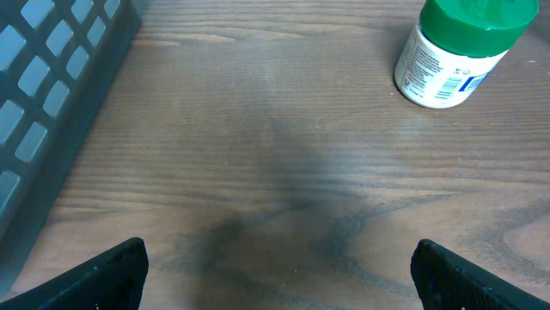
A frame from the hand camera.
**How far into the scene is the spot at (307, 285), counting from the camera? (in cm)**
18.3 cm

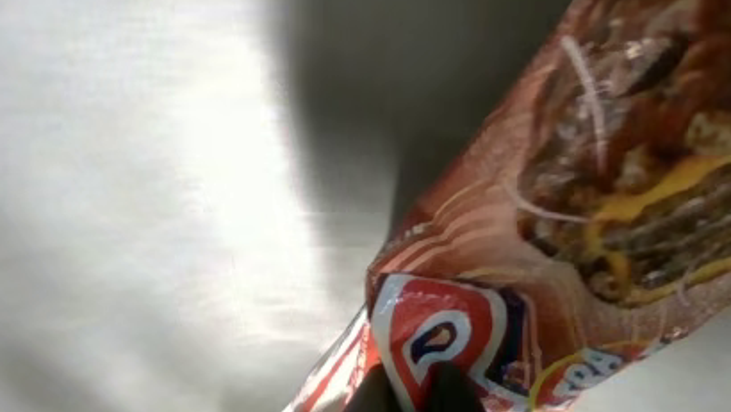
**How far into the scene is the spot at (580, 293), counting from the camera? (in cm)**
8.6 cm

